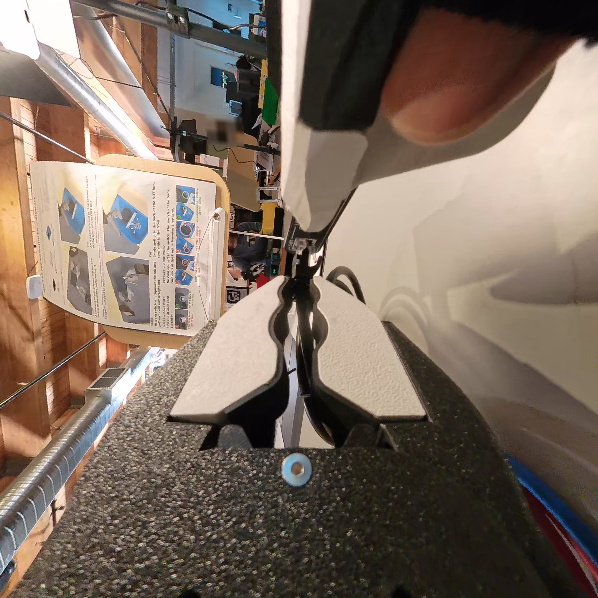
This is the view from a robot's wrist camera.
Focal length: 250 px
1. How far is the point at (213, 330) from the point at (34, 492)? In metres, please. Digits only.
3.70
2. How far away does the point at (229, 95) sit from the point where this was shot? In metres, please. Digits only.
3.59
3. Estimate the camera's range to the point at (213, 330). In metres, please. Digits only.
0.09
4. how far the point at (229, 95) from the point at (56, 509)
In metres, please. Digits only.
6.65
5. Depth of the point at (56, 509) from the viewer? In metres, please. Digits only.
3.79
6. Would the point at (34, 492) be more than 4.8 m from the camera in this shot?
No
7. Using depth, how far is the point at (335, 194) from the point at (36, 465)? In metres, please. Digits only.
3.95
